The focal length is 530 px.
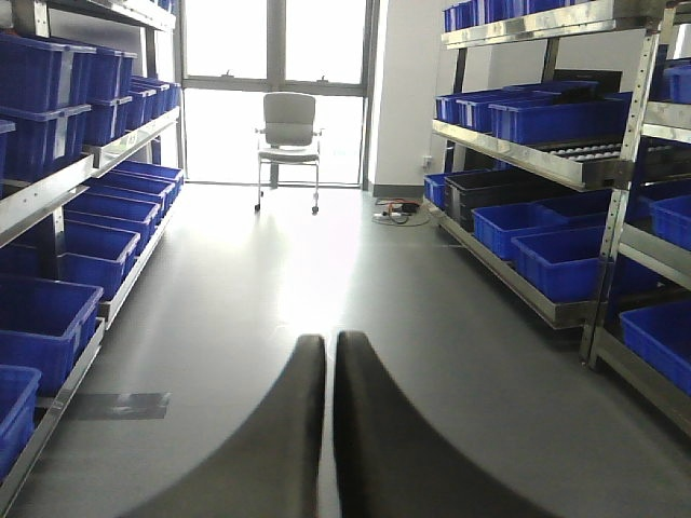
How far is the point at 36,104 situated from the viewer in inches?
45.86

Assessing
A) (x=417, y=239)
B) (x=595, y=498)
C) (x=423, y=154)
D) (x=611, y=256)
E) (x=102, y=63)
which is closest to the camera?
(x=595, y=498)

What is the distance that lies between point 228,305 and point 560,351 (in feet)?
4.624

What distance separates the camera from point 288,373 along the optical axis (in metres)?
0.094

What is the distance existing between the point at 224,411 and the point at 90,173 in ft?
2.739

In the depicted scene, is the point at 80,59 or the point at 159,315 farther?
the point at 159,315

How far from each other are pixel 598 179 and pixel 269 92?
2.954m

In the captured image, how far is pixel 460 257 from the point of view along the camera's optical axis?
3.131 meters

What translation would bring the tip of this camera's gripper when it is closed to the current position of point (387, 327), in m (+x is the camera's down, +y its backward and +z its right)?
(0.365, -2.164, 0.228)

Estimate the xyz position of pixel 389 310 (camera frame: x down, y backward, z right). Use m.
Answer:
(0.343, -2.438, 0.254)

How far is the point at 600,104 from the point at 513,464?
1.584 metres

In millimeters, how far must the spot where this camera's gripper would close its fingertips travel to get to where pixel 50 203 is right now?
1377

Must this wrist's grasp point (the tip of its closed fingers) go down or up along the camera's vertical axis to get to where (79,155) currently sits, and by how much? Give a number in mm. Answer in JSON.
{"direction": "up", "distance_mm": 256}

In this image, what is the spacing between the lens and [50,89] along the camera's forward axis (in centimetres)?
118.2

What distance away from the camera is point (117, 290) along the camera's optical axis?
196.3 centimetres

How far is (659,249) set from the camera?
5.482ft

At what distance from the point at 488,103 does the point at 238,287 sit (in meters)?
1.593

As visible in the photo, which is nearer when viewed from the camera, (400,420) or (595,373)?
(400,420)

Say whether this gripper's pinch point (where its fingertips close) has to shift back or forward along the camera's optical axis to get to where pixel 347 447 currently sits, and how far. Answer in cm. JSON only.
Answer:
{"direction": "back", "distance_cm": 2.7}

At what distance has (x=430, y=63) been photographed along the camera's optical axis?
4.454 metres

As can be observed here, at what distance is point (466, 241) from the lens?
2.959m

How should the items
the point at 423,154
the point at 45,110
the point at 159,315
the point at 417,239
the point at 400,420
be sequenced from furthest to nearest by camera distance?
1. the point at 423,154
2. the point at 417,239
3. the point at 159,315
4. the point at 45,110
5. the point at 400,420

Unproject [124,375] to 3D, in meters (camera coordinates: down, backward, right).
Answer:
(0.483, -1.855, -0.723)

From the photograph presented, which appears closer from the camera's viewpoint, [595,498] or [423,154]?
[595,498]

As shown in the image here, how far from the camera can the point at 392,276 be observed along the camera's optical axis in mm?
2838

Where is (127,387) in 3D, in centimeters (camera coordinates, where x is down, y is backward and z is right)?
(50.7, -178.0, -68.3)

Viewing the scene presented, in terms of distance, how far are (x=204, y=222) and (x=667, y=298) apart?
276.5 centimetres
